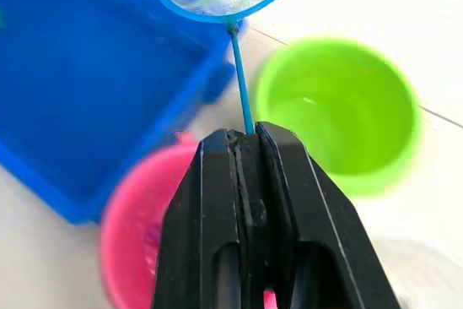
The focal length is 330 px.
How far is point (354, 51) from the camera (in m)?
0.25
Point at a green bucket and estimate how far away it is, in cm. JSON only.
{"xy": [330, 90], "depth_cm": 28.1}
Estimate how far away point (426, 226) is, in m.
0.27
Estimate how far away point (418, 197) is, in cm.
27.8
